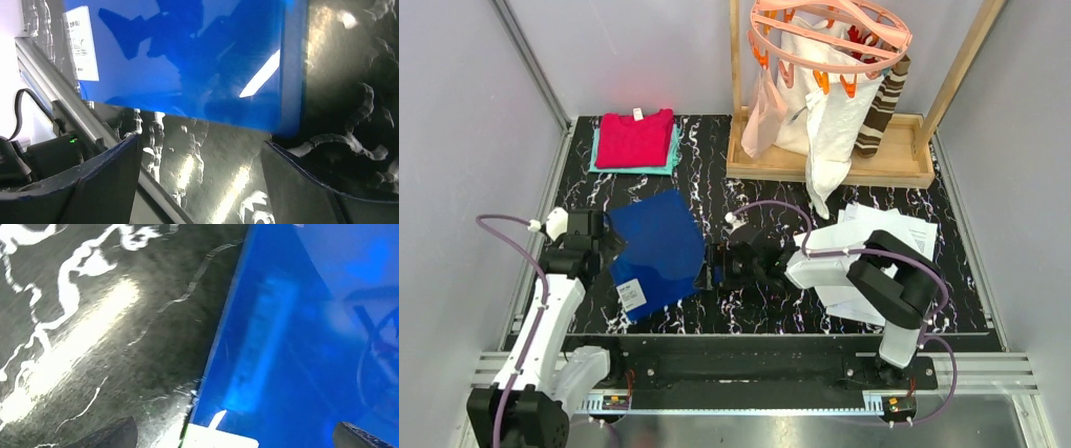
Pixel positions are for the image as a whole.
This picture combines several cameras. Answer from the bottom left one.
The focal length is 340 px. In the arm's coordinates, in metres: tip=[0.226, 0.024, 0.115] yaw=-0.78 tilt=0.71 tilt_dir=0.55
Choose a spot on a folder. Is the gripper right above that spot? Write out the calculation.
Folder: at (353, 349)
Spot straight below the gripper: (209, 389)
Gap right in the picture ≈ 0.115 m
Gap up in the picture ≈ 0.029 m
Picture right, in the arm's axes = (cos(yaw), sin(yaw)) = (cos(-0.78), sin(-0.78)) = (0.711, -0.703)
Picture up, in the arm's axes = (-sin(yaw), cos(yaw)) = (0.703, 0.711)
Move = gap right * picture right + gap up * picture up = 0.115 * (0.711, -0.703) + 0.029 * (0.703, 0.711) = (0.102, -0.060) m
New position = tip + move = (0.226, 0.024) + (0.102, -0.060) = (0.328, -0.036) m
Distance to move = sqrt(0.102^2 + (-0.060)^2) = 0.118 m
Lined up (within 0.02 m)? 0.118 >= 0.02, so no
